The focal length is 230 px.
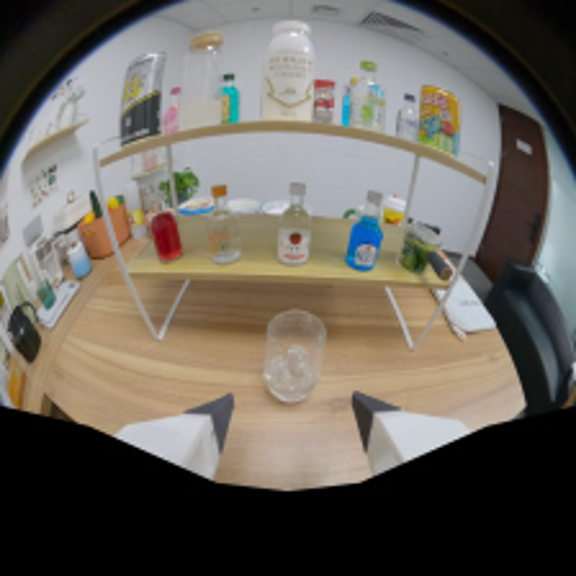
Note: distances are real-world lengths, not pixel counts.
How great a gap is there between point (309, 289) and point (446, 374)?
1.123 feet

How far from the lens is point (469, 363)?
1.078ft

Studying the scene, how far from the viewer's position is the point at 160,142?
0.16 m

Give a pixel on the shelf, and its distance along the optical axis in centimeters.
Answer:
[258,266], 27.4 centimeters

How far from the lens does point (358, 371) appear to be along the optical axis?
337mm

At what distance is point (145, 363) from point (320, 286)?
1.300 ft

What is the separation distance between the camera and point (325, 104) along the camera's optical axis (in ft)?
4.49

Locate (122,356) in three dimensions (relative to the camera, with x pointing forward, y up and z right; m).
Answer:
(0.323, -0.125, -0.312)

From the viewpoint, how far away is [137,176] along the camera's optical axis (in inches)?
41.59

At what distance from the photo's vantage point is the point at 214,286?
1.611 feet

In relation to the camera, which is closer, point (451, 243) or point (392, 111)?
point (392, 111)

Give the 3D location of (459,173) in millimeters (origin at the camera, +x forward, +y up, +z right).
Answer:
(1596, 1243, 1827)

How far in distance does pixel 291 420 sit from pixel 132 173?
1534 mm

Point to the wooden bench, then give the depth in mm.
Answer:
(155,374), 309 mm

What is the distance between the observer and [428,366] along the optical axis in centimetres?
33.7

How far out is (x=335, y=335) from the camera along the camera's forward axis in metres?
0.40

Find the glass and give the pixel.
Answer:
(294, 356)

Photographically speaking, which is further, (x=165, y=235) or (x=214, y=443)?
(x=165, y=235)

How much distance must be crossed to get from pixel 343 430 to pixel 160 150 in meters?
1.74

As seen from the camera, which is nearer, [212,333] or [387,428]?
[387,428]
